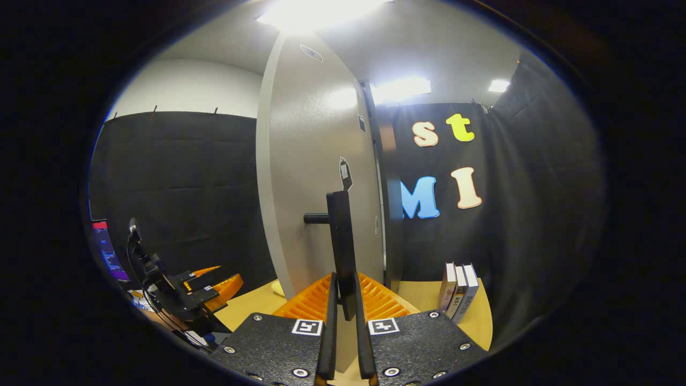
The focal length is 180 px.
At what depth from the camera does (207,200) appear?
1.014 metres

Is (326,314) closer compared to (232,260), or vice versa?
(326,314)

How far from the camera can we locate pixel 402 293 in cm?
71.3

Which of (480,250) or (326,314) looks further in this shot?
(480,250)

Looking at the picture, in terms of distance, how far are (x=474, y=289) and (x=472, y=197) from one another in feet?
2.462

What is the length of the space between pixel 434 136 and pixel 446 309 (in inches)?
45.91

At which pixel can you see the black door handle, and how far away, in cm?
[341,241], 12.4 cm

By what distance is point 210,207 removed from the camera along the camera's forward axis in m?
1.024

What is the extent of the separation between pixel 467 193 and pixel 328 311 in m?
1.131

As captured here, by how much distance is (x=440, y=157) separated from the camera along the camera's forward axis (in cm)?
100.1

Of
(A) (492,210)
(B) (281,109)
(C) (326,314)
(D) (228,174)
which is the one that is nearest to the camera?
(C) (326,314)

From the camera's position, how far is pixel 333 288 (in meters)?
0.110

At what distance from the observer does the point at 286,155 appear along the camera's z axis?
13.4 cm

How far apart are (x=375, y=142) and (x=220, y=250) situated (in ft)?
4.266

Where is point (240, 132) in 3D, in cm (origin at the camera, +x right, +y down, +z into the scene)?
(-81.8, -57.6, 108.8)

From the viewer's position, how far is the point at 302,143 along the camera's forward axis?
0.512 feet

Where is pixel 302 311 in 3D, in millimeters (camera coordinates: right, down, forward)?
(-25, 76, 79)

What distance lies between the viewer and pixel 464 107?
0.911m
